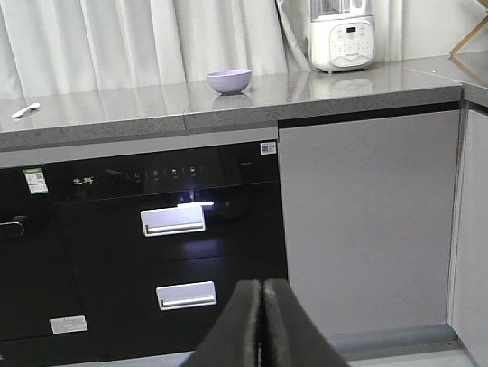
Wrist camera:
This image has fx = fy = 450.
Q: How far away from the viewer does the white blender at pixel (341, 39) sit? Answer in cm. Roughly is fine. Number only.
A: 144
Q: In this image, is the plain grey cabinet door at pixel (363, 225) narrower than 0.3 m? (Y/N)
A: N
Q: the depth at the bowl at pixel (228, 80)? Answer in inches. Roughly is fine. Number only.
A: 49
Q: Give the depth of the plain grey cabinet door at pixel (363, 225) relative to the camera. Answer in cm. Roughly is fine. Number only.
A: 123
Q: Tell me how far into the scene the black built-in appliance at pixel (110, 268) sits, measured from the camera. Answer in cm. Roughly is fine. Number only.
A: 125
